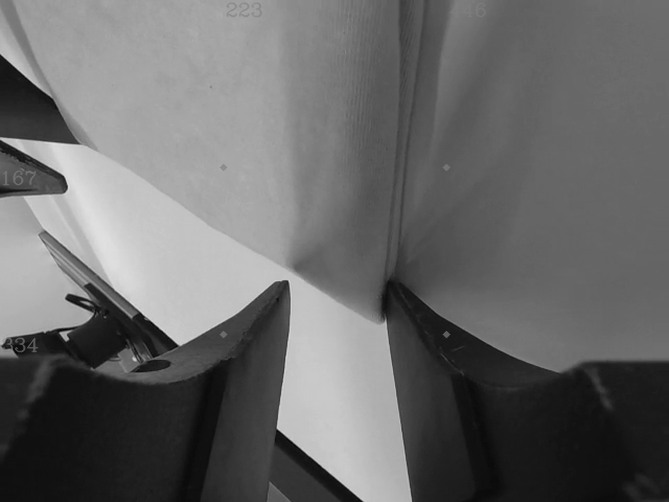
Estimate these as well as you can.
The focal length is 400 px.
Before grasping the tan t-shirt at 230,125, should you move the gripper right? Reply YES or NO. NO
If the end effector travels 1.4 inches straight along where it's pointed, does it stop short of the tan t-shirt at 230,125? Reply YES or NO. YES
